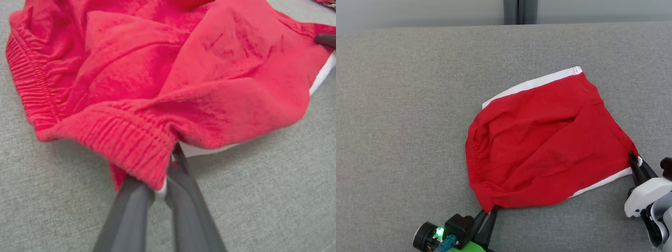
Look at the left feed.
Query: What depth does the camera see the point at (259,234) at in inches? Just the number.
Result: 5.3
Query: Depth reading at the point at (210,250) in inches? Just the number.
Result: 2.2
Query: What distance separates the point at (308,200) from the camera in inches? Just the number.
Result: 6.2
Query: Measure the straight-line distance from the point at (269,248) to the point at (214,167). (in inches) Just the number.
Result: 2.2
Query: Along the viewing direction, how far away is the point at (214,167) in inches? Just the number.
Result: 5.8
